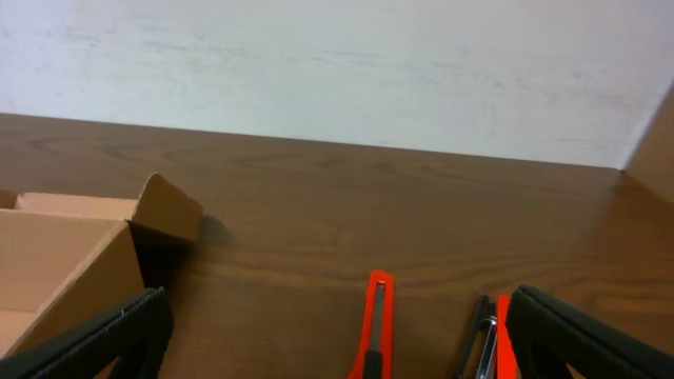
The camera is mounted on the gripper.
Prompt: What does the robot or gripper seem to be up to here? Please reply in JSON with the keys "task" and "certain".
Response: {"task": "possibly reaching toward or sorting the slim items on the table, perhaps to put them in a box", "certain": false}

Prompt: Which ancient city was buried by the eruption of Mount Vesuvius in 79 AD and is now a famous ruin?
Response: Pompeii was buried by that eruption.

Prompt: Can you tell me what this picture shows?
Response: A brown wood-grain table against a white wall, with an open cardboard box on the left, a few slim red, black and silver items near the bottom, and dark gripper fingers at the lower edges.

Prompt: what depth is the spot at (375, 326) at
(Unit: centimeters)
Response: 28.9

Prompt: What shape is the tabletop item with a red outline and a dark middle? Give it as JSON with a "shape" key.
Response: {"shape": "long and narrow"}

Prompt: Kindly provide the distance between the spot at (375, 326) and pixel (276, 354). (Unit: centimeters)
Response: 8.5

